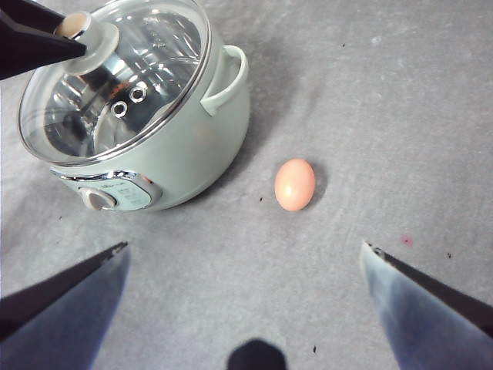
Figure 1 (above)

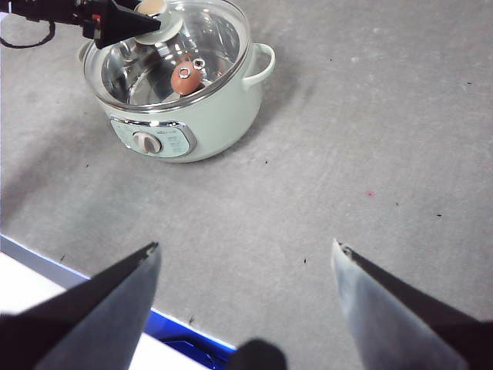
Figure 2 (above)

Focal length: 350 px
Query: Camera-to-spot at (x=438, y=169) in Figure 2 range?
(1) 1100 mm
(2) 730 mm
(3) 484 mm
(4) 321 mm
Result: (3)
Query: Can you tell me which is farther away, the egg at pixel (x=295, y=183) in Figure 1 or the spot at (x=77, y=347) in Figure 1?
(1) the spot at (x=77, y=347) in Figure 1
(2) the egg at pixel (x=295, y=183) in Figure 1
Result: (2)
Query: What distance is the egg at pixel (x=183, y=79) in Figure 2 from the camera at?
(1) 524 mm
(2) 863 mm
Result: (1)
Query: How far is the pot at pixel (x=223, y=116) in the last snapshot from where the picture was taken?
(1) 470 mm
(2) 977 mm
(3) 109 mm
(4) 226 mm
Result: (1)
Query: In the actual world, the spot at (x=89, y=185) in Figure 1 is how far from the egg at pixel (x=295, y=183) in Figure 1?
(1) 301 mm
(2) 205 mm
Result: (2)
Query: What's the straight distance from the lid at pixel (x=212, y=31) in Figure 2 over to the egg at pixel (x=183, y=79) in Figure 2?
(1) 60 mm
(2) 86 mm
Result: (2)
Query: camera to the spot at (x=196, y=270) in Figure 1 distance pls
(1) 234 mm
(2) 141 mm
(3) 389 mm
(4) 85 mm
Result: (3)
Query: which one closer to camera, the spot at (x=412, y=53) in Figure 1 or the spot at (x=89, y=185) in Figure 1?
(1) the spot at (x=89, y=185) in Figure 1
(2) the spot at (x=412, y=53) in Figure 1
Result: (1)
